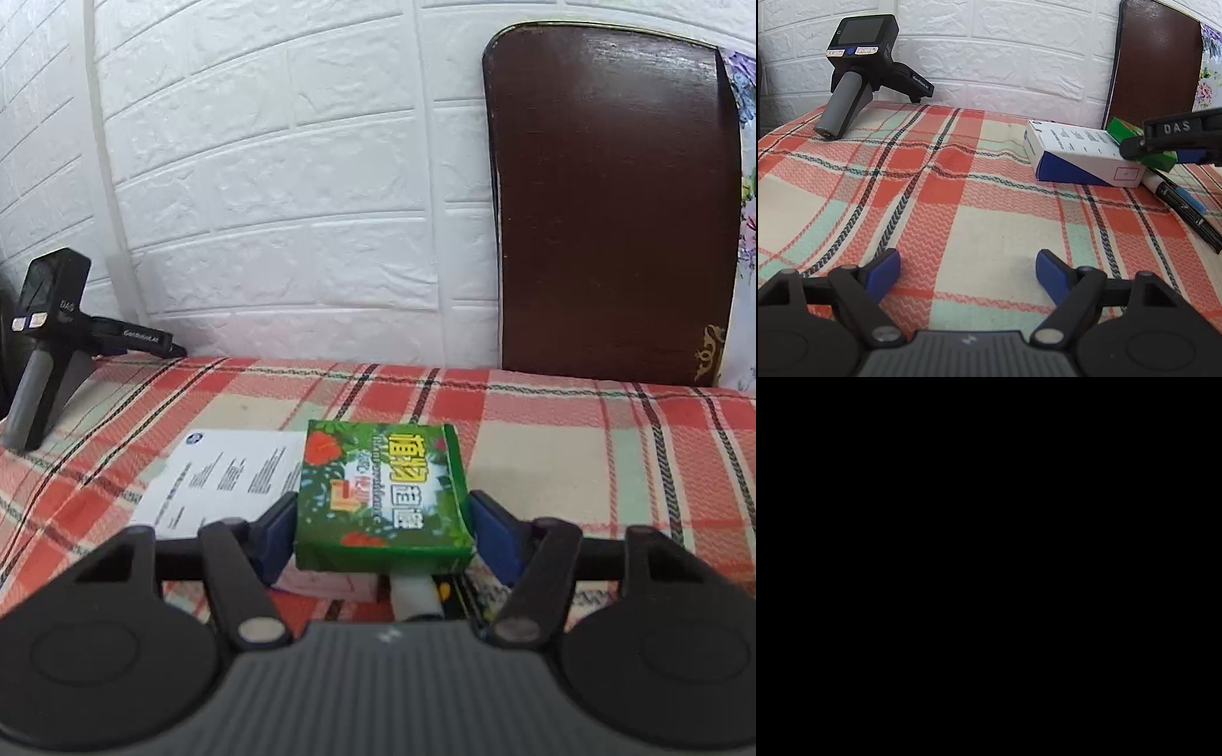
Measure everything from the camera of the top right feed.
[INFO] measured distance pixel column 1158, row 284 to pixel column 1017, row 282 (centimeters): 8.2
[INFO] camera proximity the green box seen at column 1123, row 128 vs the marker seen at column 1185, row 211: marker
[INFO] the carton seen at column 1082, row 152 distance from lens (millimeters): 229
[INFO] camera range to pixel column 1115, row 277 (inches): 6.1
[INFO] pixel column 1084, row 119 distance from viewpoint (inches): 17.3
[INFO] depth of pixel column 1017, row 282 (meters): 0.144
